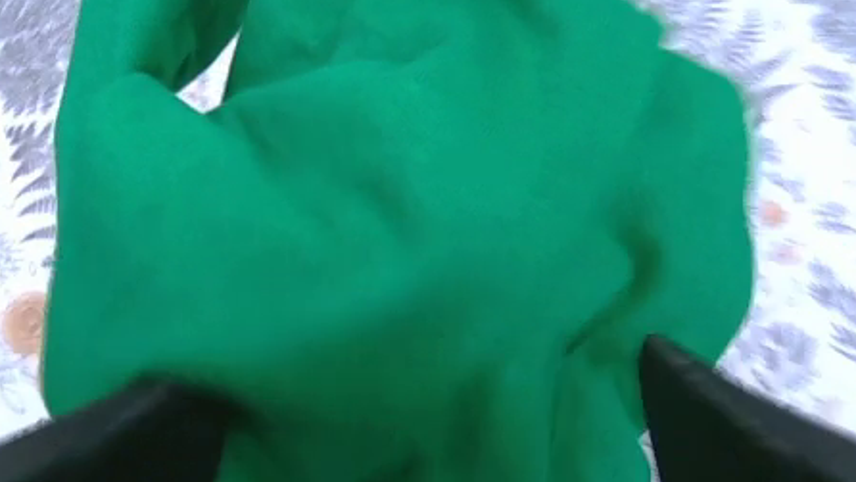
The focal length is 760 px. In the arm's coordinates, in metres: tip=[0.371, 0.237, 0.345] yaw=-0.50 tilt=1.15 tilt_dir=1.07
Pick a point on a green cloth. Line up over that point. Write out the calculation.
Green cloth: at (321, 212)
Spot straight below the gripper: (437, 351)
Offset right in the picture ≈ -0.020 m
Offset up in the picture ≈ 0.021 m
Picture right, in the arm's axes = (cos(yaw), sin(yaw)) = (cos(-0.50), sin(-0.50)) = (0.878, -0.479)
Picture up, in the arm's axes = (-sin(yaw), cos(yaw)) = (0.479, 0.878)
Move = offset right × picture right + offset up × picture up = -0.020 × (0.878, -0.479) + 0.021 × (0.479, 0.878) = (-0.008, 0.028) m
Goal = tip + move = (0.371, 0.237) + (-0.008, 0.028) = (0.363, 0.265) m
Distance to move = √((-0.008)² + 0.028²) = 0.029 m
Already lined up (within 0.02 m)? 0.029 ≥ 0.02, so no
